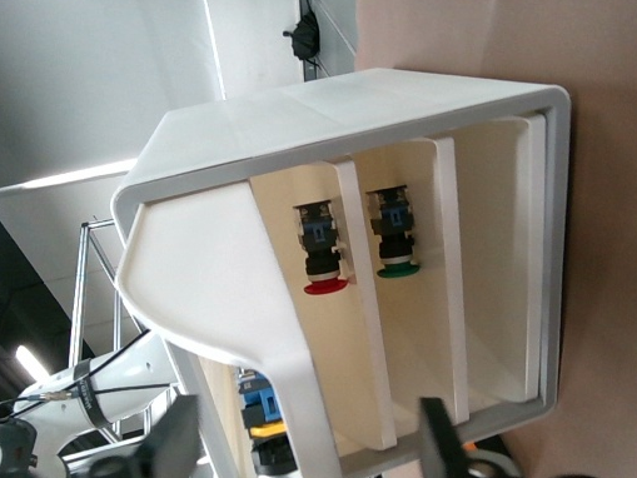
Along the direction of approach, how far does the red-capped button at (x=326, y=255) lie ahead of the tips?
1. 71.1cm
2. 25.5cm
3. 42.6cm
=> 2
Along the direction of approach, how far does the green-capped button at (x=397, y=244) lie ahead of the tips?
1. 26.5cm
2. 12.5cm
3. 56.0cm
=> 1
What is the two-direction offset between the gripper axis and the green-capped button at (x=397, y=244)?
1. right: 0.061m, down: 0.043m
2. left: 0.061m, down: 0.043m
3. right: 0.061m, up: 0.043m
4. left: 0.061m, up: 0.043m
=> 3
